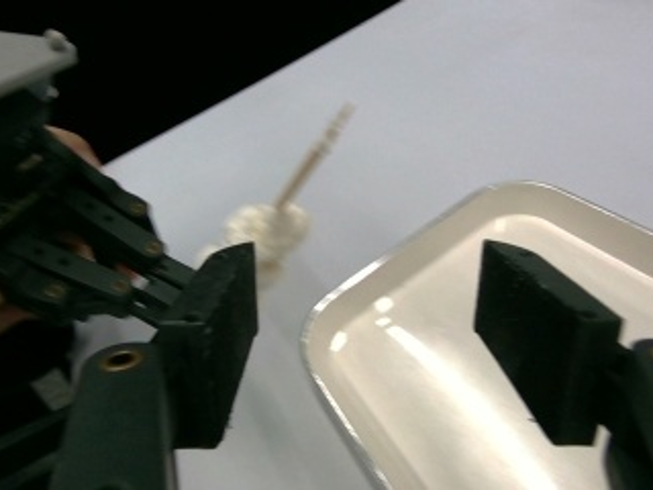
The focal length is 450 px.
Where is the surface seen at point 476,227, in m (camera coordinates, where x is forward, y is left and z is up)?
(0.237, -0.080, 0.009)

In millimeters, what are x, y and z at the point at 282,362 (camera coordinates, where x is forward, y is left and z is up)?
(225, 22, -59)

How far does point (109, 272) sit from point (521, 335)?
14.9cm

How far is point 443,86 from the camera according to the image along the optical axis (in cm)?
35.7

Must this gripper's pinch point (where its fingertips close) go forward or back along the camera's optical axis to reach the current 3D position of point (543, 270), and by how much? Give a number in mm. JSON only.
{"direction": "back", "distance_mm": 28}

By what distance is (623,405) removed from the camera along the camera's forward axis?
0.06 m

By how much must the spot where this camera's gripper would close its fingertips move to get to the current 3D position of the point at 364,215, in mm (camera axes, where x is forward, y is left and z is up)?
(169, -14, 25)

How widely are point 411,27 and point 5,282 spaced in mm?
436

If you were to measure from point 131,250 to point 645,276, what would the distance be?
21.8cm

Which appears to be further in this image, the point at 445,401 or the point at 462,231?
the point at 462,231

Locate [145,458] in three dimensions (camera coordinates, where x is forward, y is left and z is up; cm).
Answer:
(4.8, 2.0, -2.3)

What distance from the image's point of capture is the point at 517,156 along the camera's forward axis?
0.895ft

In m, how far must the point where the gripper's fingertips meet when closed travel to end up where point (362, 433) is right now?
0.10

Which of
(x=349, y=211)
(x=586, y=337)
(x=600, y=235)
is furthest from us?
(x=349, y=211)

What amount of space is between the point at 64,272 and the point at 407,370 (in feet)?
0.48

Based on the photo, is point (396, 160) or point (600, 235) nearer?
point (600, 235)

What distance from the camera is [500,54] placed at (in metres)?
0.36

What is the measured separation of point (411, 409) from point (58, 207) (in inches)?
6.66

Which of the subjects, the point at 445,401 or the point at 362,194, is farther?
the point at 362,194

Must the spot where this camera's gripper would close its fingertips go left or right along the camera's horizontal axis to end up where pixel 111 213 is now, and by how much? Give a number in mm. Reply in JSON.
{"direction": "left", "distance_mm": 101}

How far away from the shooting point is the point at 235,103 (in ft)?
1.54

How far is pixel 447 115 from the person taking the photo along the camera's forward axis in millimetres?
328

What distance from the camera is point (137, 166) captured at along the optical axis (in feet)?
1.44

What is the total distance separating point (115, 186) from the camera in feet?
0.64

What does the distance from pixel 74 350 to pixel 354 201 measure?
0.20 meters

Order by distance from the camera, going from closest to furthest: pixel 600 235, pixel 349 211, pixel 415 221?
pixel 600 235 → pixel 415 221 → pixel 349 211

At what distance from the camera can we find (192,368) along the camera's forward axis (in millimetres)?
68
